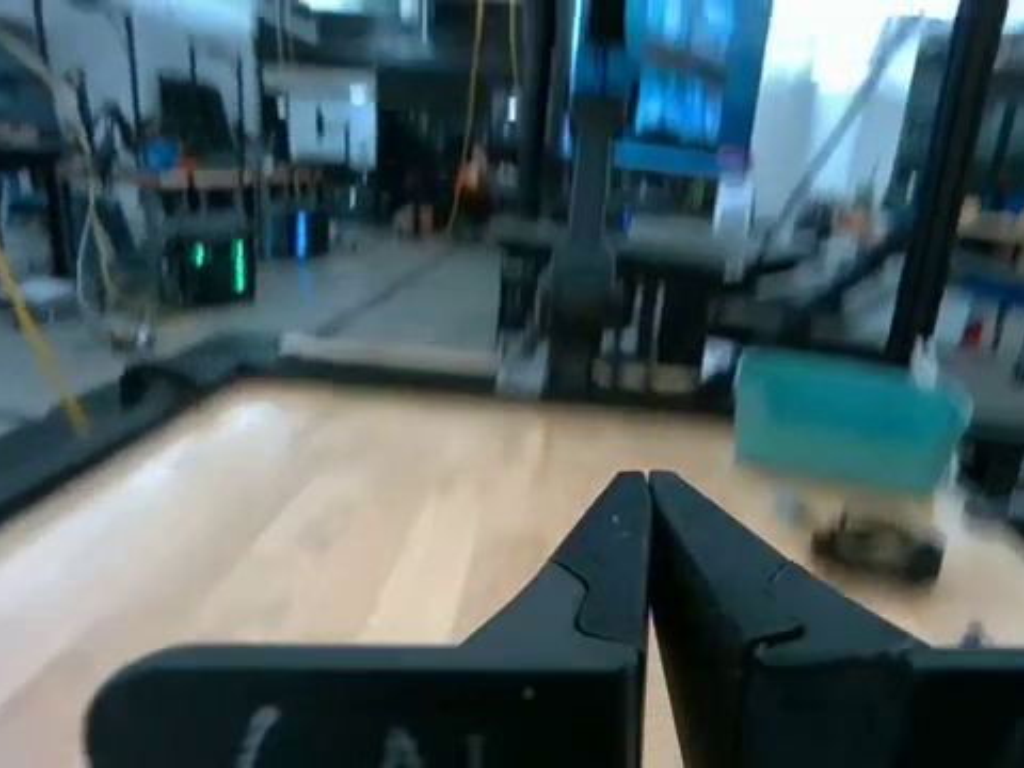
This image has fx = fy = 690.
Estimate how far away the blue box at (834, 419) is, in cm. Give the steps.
Actual size: about 18.8 cm
Edge pixels: (737, 401), (959, 443)
Apparent size = sqrt((959 - 737)^2 + (443 - 401)^2) = 226 px
Depth = focal length * actual size / apparent size = 690 * 18.8 / 226 = 57.4 cm
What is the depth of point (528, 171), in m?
1.201
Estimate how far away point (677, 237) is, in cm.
123.2
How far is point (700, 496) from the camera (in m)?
0.096
